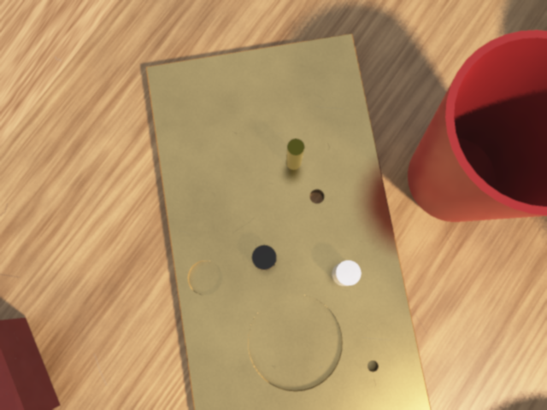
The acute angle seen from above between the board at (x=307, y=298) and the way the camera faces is 9 degrees.
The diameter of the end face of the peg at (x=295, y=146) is 8 mm.
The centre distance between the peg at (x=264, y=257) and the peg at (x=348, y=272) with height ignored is 40 mm.
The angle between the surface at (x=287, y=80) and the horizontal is 0 degrees.
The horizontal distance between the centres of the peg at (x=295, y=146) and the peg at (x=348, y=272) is 62 mm.
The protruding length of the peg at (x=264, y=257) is 13 mm.
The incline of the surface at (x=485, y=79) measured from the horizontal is 84 degrees.
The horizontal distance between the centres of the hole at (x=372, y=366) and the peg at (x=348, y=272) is 46 mm.
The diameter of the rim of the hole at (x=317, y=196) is 8 mm.
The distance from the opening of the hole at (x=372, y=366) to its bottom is 7 mm.
